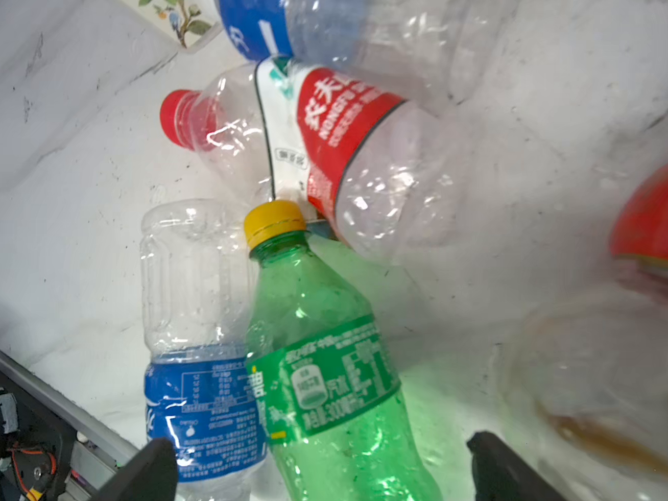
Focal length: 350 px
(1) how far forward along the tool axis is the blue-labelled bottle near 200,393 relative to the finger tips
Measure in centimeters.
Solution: 5.1 cm
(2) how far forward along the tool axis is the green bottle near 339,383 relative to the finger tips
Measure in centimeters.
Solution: 3.2 cm
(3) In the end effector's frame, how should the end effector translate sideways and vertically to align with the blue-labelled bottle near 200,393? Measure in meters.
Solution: left: 0.052 m, down: 0.034 m
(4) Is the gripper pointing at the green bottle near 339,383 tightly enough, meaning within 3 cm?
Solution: yes
